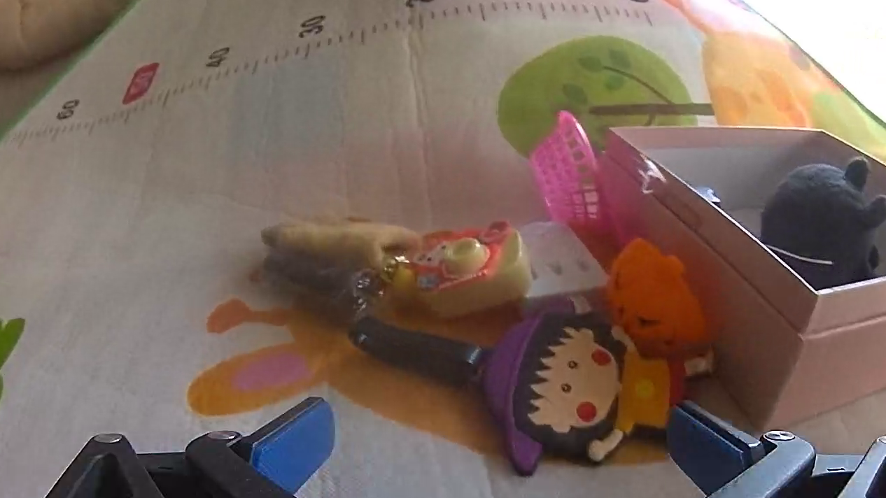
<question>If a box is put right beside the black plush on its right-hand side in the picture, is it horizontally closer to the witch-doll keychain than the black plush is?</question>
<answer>no</answer>
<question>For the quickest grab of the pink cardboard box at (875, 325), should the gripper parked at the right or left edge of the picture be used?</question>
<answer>right</answer>
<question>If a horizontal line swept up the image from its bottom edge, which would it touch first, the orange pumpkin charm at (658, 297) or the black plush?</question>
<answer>the orange pumpkin charm</answer>
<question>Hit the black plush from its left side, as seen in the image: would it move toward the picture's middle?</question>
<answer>no</answer>
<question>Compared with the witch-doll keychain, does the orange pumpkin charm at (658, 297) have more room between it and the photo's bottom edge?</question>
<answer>yes</answer>
